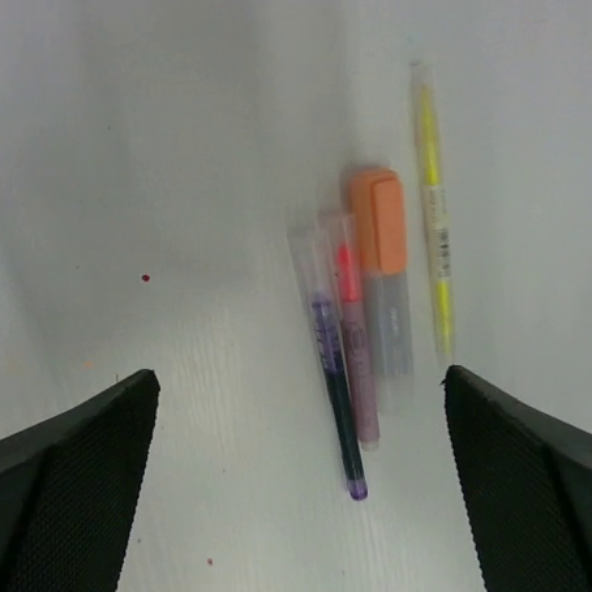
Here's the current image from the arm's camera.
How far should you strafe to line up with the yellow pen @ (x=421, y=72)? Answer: The horizontal offset in the image from the tool tip to the yellow pen @ (x=421, y=72) is 5.6 cm to the right.
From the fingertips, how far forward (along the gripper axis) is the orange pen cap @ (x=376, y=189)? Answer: Along where the gripper points, the separation between its tips and the orange pen cap @ (x=376, y=189) is 9.9 cm.
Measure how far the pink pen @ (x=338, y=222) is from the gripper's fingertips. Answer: Straight-line range from the fingertips to the pink pen @ (x=338, y=222): 10.2 cm.
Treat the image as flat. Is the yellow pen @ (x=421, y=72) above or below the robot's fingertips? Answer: In the image, the yellow pen @ (x=421, y=72) is above the robot's fingertips.
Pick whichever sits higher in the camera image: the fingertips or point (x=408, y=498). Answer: The fingertips are higher in the camera image.
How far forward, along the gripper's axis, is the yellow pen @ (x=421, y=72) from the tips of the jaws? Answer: The yellow pen @ (x=421, y=72) lies ahead of the gripper tips, along the gripper axis, by 15.4 cm.
